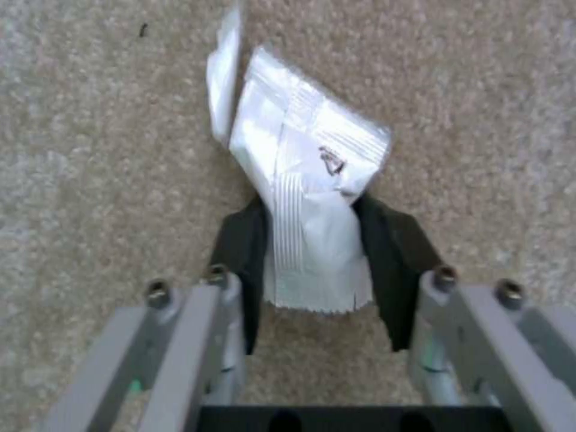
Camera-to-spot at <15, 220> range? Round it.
6 in
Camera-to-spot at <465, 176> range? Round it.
5 in
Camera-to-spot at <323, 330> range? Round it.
5 in
